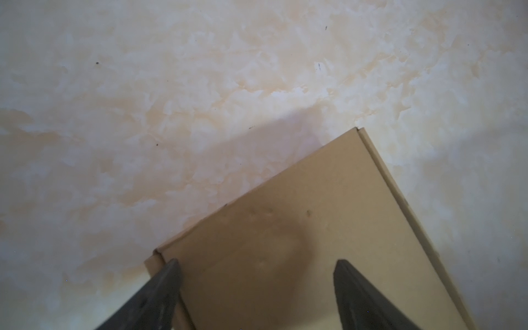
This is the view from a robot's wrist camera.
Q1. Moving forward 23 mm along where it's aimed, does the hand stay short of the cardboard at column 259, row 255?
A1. no

